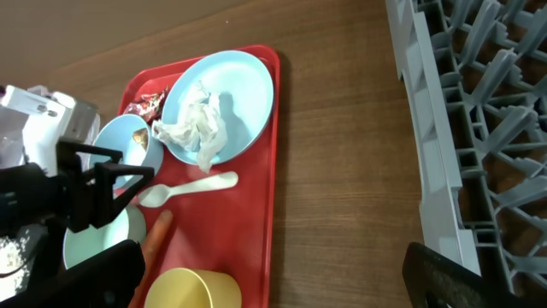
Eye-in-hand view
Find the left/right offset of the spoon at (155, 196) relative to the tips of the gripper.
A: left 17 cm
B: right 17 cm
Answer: A
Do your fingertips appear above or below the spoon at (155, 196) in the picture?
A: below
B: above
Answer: A
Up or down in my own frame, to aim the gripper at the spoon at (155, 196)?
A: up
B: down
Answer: B
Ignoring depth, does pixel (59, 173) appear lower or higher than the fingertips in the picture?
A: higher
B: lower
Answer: A
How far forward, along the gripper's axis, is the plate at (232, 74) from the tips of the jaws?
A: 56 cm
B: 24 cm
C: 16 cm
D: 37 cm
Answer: D
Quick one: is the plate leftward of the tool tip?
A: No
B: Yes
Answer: B
